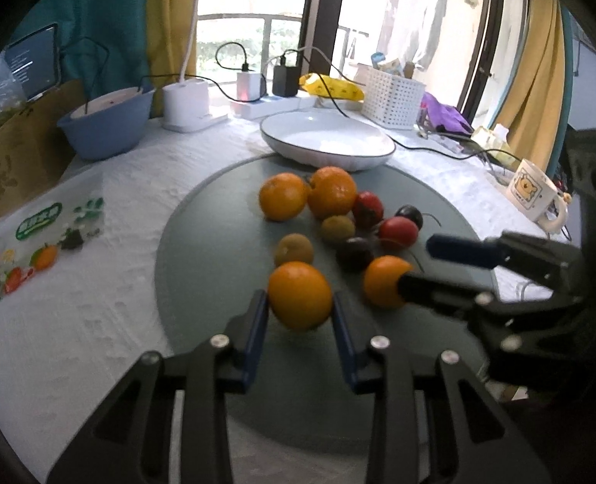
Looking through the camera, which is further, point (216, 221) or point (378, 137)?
point (378, 137)

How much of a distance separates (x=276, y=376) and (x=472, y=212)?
0.993 ft

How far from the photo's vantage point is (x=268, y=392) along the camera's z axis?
0.346 ft

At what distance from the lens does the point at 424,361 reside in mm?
69

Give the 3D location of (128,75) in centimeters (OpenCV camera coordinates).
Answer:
(-30.6, -29.9, 25.7)

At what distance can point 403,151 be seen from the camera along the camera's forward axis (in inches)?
13.45

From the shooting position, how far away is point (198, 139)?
0.962ft

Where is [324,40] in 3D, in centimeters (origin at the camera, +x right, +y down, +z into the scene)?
(6.3, -47.5, 40.3)

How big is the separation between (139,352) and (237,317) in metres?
0.08

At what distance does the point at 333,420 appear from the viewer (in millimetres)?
97

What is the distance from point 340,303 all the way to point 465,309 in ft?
0.20

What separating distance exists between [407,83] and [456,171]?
0.19 metres

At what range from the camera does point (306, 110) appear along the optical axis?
1.417ft

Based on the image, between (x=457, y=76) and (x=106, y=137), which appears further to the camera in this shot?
(x=457, y=76)

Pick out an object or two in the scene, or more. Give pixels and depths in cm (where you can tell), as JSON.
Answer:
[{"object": "printed plastic bag", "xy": [38, 237]}, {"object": "blue bowl", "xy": [107, 121]}, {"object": "round grey mat", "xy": [206, 237], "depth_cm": 17.1}, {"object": "bear mug", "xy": [534, 193]}, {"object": "empty white plate", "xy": [326, 139], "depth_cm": 31.3}, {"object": "white basket", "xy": [394, 100], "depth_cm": 36.2}]

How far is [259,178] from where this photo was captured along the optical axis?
9.18 inches

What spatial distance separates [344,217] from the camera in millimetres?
173

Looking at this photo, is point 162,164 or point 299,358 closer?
point 299,358
